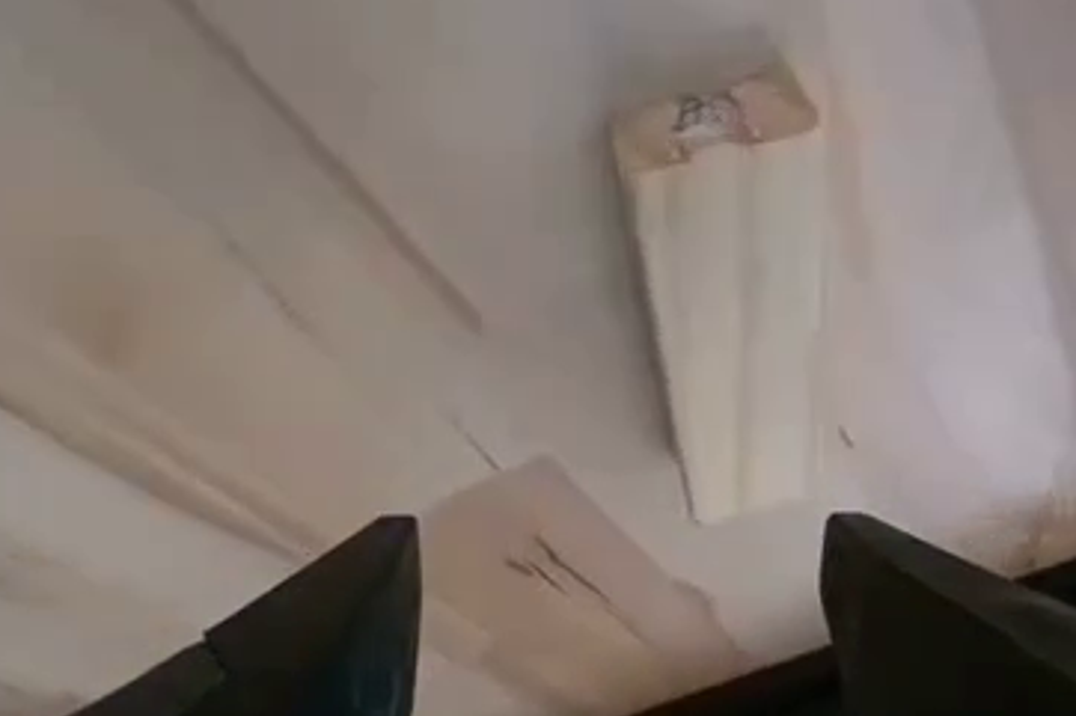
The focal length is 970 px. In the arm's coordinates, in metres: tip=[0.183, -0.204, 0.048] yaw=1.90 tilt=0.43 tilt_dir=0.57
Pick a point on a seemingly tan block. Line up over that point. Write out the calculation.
Seemingly tan block: at (732, 295)
Where the gripper would land: (582, 271)
Offset right in the image ≈ 0.019 m
Offset up in the image ≈ 0.005 m, ignoring height (the point only appears below the landing spot because of the viewpoint)
Image right, in the arm's axes = (cos(yaw), sin(yaw)) = (cos(1.90), sin(1.90)) = (-0.323, 0.946)
Image up, in the arm's axes = (-sin(yaw), cos(yaw)) = (-0.946, -0.323)
Move = offset right · image right + offset up · image up = 0.019 · (-0.323, 0.946) + 0.005 · (-0.946, -0.323) = (-0.011, 0.016) m
New position = tip + move = (0.183, -0.204) + (-0.011, 0.016) = (0.172, -0.188) m
Distance to move = √((-0.011)² + 0.016²) = 0.019 m
Lined up before the move (within 0.02 m)? 0.019 < 0.02, so yes
